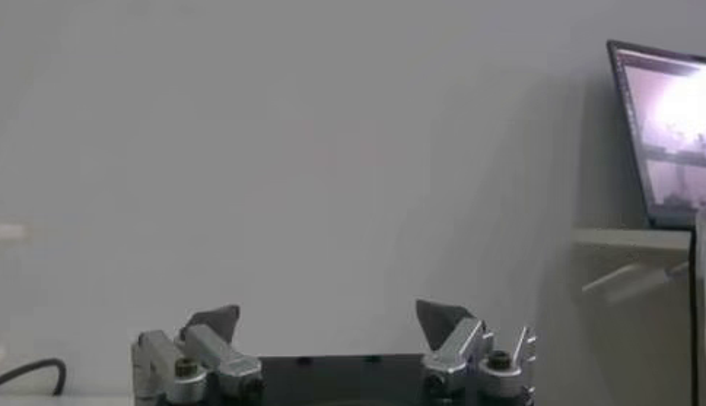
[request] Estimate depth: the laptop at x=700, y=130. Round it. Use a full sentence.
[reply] The laptop at x=700, y=130 sits 62 cm from the camera.
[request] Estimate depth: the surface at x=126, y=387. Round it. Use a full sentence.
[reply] The surface at x=126, y=387 sits 49 cm from the camera.
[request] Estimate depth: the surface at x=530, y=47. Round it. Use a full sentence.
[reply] The surface at x=530, y=47 sits 62 cm from the camera.
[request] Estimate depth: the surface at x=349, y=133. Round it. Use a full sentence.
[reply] The surface at x=349, y=133 sits 55 cm from the camera.
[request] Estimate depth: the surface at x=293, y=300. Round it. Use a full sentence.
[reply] The surface at x=293, y=300 sits 54 cm from the camera.
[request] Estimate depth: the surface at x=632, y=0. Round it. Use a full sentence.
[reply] The surface at x=632, y=0 sits 66 cm from the camera.
